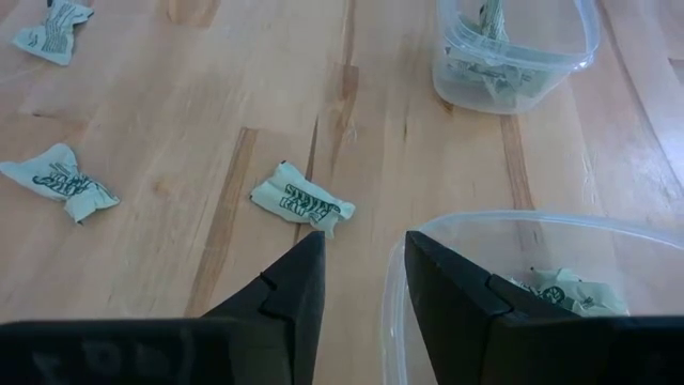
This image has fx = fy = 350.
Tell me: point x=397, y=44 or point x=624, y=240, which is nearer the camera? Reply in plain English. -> Point x=624, y=240 is nearer the lens.
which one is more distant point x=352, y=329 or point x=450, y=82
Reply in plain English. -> Point x=450, y=82 sits farther back.
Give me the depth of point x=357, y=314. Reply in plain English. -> I'd say 16.5 centimeters.
